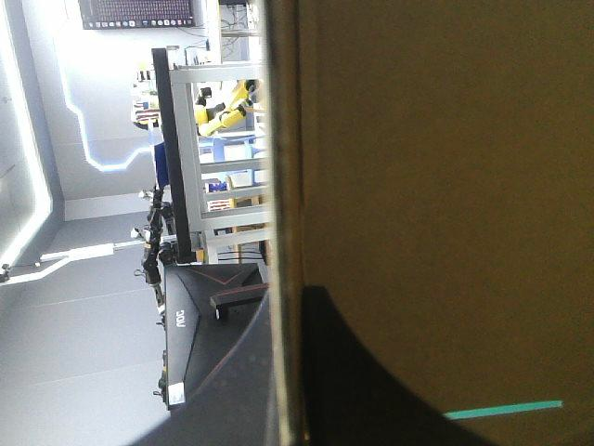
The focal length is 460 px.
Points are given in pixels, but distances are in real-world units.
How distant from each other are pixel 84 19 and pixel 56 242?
8.148 feet

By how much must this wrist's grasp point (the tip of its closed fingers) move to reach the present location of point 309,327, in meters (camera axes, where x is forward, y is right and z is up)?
(-0.025, 0.002, 0.005)

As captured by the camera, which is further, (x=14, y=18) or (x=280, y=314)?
(x=14, y=18)

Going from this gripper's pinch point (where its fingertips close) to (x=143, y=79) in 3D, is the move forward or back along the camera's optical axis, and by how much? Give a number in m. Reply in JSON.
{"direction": "forward", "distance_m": 2.420}

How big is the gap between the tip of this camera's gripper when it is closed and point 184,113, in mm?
1645

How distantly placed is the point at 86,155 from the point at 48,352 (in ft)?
8.324

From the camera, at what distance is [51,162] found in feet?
17.796

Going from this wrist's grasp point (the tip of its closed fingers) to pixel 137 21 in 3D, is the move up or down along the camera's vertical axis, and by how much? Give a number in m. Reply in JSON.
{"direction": "up", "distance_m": 2.035}

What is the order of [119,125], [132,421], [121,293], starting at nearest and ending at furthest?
[132,421]
[121,293]
[119,125]

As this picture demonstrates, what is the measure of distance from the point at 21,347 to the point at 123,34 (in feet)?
11.107

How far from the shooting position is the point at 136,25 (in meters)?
5.206

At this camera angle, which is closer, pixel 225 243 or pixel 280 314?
pixel 280 314

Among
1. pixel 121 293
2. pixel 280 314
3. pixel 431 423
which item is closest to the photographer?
pixel 431 423

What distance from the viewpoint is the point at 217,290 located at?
5.844 feet

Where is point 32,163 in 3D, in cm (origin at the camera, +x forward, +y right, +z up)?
(513.5, -288.6, 41.2)

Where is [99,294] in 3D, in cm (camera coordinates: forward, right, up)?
(444.5, -186.2, -90.3)

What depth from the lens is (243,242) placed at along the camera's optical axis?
2.139 m

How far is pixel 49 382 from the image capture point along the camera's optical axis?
3.544 m

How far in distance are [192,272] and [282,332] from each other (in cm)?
183.5

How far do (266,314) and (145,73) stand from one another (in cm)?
264.6

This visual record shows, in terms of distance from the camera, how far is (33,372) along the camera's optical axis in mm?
3621

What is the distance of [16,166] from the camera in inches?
196.68

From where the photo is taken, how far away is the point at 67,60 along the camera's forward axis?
16.862 ft

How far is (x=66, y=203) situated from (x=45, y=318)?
1.891m

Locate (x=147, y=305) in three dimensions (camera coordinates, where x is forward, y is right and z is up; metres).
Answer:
(4.338, -1.377, -0.988)

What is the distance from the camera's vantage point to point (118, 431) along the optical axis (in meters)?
3.225
